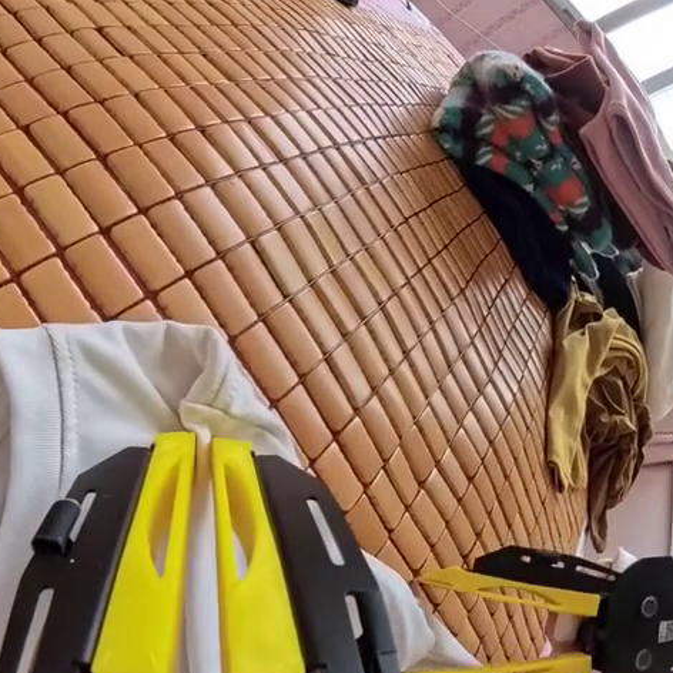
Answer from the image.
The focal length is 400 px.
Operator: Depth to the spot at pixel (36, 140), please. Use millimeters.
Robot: ~160 millimeters.
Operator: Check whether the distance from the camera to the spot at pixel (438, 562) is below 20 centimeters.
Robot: No.
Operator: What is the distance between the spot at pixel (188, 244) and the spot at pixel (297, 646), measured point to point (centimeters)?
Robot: ~19.1 centimeters.
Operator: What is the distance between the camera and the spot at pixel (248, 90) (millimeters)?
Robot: ~287 millimeters.
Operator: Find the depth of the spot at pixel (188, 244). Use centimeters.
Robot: ~20.0 centimeters.
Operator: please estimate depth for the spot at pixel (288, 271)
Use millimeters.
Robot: ~242 millimeters.
